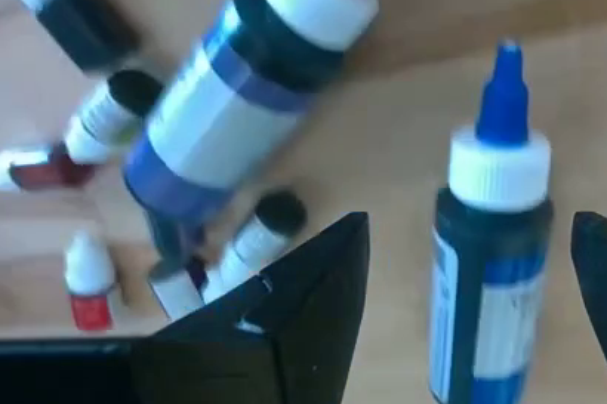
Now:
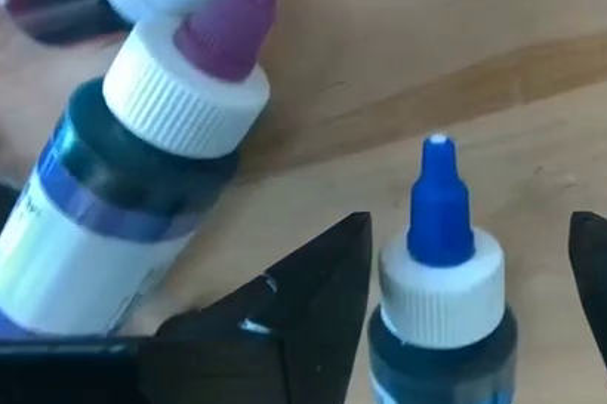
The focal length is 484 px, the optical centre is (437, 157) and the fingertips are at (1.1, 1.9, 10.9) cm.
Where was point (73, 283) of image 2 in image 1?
[219, 140]
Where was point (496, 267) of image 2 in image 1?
[544, 158]
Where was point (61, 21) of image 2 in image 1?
out of view
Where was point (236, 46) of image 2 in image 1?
out of view
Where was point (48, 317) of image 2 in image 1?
[194, 168]
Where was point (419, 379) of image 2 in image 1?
[474, 230]
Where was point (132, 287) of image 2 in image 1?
[256, 152]
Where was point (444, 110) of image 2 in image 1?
[511, 33]
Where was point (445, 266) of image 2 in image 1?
[504, 148]
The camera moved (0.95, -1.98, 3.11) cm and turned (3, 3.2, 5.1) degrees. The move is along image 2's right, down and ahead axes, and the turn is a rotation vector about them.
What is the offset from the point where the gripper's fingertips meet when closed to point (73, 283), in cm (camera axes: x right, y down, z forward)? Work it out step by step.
Same point in image 1: (219, 140)
Lens distortion: small
With the camera's turn undone = (219, 140) rotated by (-3, -3.2, -5.1) degrees = (186, 186)
Disparity in x = 186 - 73 = 113 px
Pixels from centre = 186 - 437 = -251 px
Depth = (focal length · move right - pixels from centre · move ahead) / disparity = (484 · 0.95 - (-251) · 3.11) / 113 = (459.8 - (-780.61)) / 113 = 1240.41 / 113 = 11.0 cm
Right of the camera = (x - centre x) · depth / focal length = (73 - 437) · 11.0 / 484 = -8.3 cm
Down from the camera = (y - centre y) · depth / focal length = (283 - 157) · 11.0 / 484 = 2.9 cm
Offset = (right, down, depth) - fingertips = (-8.3, 2.9, 11.0) - (1.1, 1.9, 10.9) = (-9.4, 1.0, 0.1) cm
Between the fingers? no
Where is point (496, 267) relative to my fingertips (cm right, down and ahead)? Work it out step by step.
Same point in image 1: (544, 158)
Lens distortion: small
With the camera's turn undone = (544, 158) rotated by (-3, -3.2, -5.1) degrees = (517, 175)
Disparity in y = 175 - 267 = -92 px
Pixels from centre = 175 - 157 = 18 px
Depth = (focal length · move down - pixels from centre · move ahead) / disparity = (484 · (-1.98) - 18 · 3.11) / (-92) = (-958.32 - 55.98) / (-92) = -1014.3 / (-92) = 11.0 cm
Right of the camera = (x - centre x) · depth / focal length = (496 - 437) · 11.0 / 484 = 1.3 cm
Down from the camera = (y - centre y) · depth / focal length = (267 - 157) · 11.0 / 484 = 2.5 cm
Offset = (right, down, depth) - fingertips = (1.3, 2.5, 11.0) - (1.1, 1.9, 10.9) = (0.2, 0.6, 0.1) cm
Between the fingers? yes
